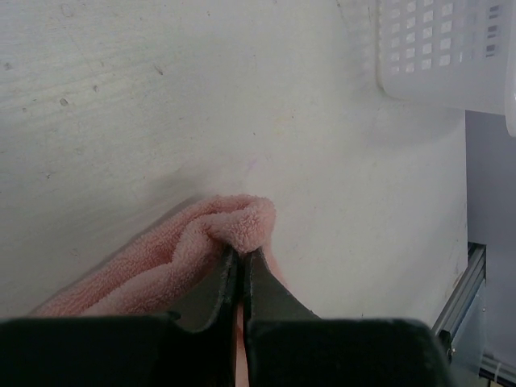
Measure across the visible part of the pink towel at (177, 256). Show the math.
Actual size ≈ 9.3 cm
Edges: (63, 291), (273, 228)
Size in pixels = √((273 - 63)² + (291 - 228)²) = 219 px
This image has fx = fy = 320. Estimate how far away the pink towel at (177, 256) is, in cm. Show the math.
Depth = focal length × actual size / size in pixels = 320 × 9.3 / 219 = 13.6 cm
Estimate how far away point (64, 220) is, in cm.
12.8
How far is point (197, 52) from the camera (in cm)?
15.7
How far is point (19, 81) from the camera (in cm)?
11.3
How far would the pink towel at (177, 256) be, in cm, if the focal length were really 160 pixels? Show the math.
Depth = focal length × actual size / size in pixels = 160 × 9.3 / 219 = 6.8 cm
